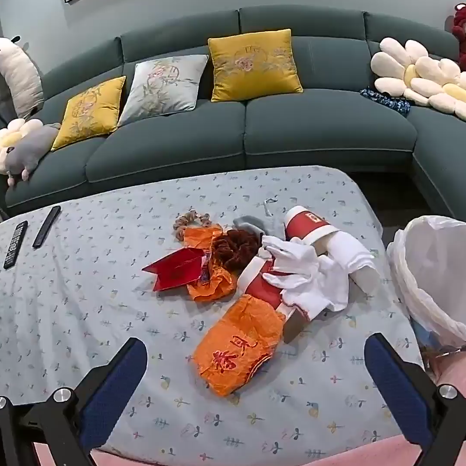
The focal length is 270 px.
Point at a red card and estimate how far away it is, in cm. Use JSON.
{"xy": [181, 268], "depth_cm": 42.3}
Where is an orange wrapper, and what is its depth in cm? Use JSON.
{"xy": [246, 336], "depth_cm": 34.1}
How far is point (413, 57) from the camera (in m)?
0.96
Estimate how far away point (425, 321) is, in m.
0.32
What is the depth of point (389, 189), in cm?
119.6
